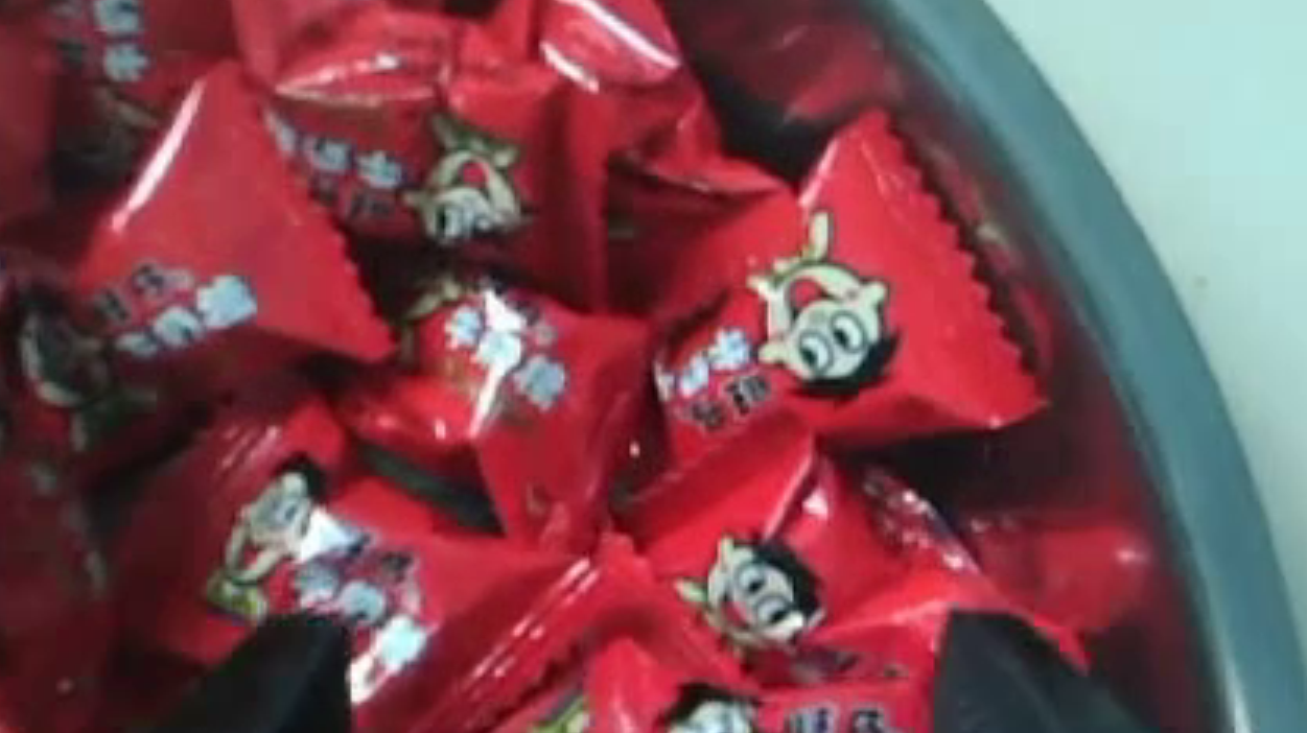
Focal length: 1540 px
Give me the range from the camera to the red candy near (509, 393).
About 5.6 in from the camera.
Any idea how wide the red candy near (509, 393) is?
Something like 0.9 in.
